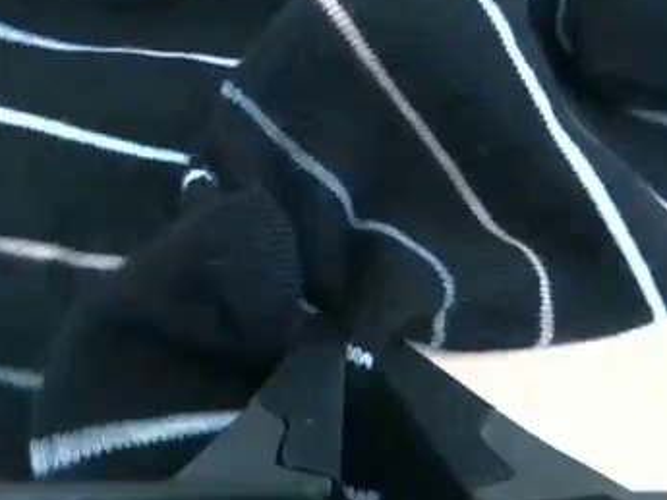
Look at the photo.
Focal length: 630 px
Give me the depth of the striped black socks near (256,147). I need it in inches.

4 inches.

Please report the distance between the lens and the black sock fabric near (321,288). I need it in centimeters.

11 centimeters.

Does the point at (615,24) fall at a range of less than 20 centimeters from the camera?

Yes.

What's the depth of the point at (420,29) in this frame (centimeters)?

10 centimeters.

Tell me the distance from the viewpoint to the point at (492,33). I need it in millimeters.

104 millimeters.

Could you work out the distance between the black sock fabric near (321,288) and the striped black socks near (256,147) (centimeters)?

3 centimeters.

